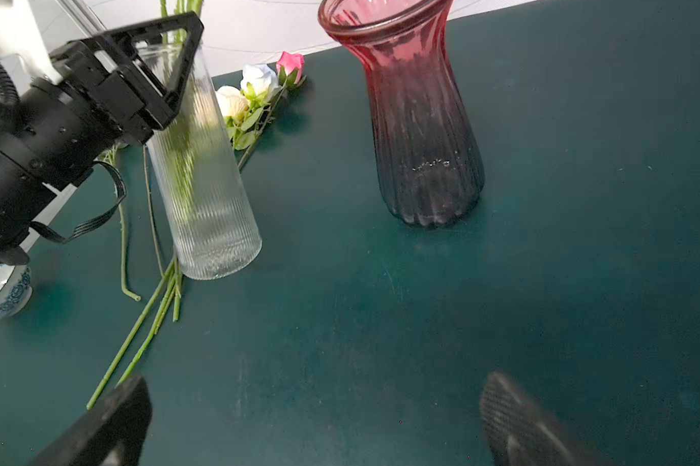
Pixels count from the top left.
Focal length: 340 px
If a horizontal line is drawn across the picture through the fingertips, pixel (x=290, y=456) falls below it.
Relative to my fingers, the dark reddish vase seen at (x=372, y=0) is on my right.
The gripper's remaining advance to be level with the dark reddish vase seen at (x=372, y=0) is 247 millimetres.
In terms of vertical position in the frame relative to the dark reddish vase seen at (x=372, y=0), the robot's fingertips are further down.
